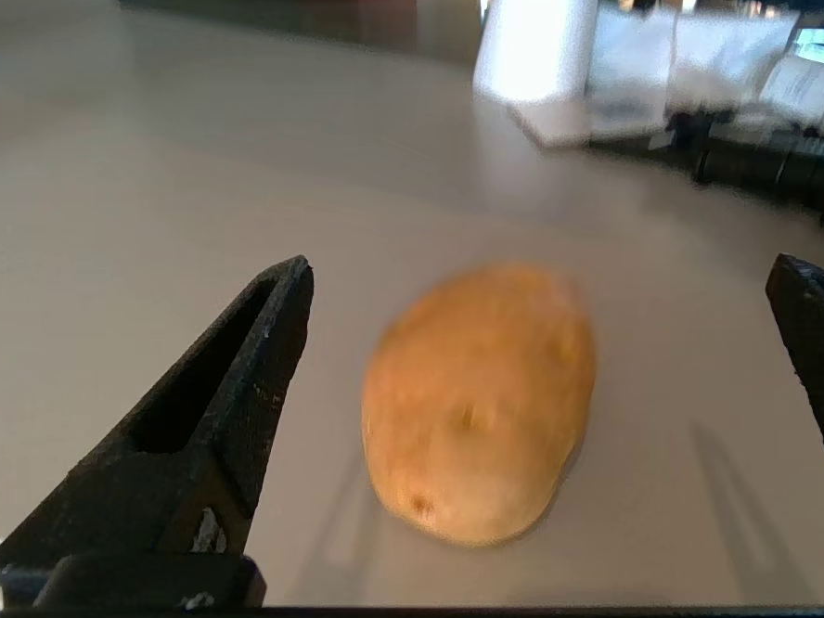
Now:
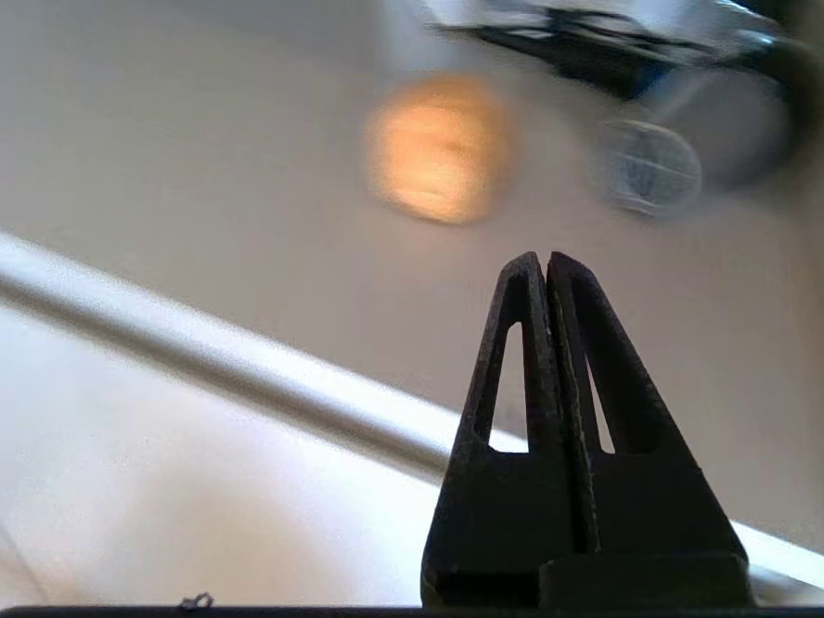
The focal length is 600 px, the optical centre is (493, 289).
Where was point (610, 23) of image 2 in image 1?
[750, 120]
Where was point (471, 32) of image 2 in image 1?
[582, 149]
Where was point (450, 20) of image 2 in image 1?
[557, 138]
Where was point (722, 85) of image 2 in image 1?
out of view
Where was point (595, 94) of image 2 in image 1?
[746, 204]
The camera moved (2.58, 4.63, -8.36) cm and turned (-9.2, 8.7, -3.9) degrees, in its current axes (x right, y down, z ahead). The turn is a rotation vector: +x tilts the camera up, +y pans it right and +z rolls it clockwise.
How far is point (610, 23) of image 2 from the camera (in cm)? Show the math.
In image 1: (750, 120)
Lens distortion: small
Corrected for the turn = (750, 120) rotated by (9.2, -8.7, 3.9) degrees = (673, 38)
Disparity in x = 673 − 610 = 63 px
Pixels from centre = 673 − 493 = 180 px
Depth = (focal length × move right − pixels from centre × move ahead) / disparity = (600 × 2.58 − 180 × (-8.36)) / 63 = (1548 − (-1504.8)) / 63 = 3052.8 / 63 = 48.5 cm
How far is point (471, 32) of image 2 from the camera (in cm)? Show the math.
In image 1: (582, 149)
Lens distortion: small
Corrected for the turn = (582, 149) rotated by (9.2, -8.7, 3.9) degrees = (505, 49)
Disparity in x = 505 − 471 = 34 px
Pixels from centre = 505 − 493 = 12 px
Depth = (focal length × move right − pixels from centre × move ahead) / disparity = (600 × 2.58 − 12 × (-8.36)) / 34 = (1548 − (-100.32)) / 34 = 1648.32 / 34 = 48.5 cm
